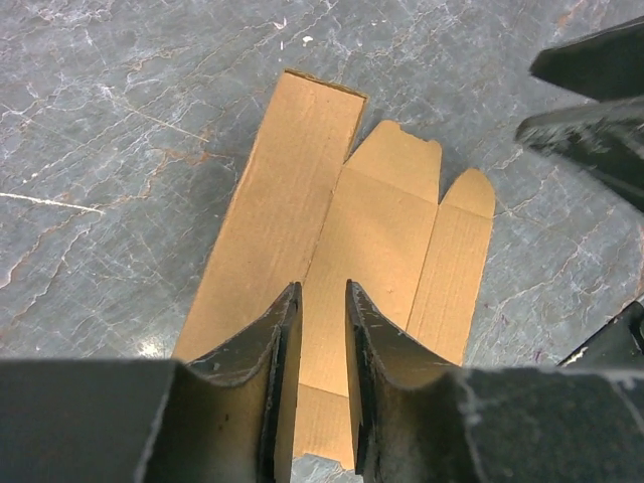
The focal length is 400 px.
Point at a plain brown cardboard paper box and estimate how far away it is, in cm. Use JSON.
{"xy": [387, 236], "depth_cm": 31.9}
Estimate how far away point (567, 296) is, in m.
0.36
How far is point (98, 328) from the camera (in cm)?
26.1
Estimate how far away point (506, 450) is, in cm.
3.0
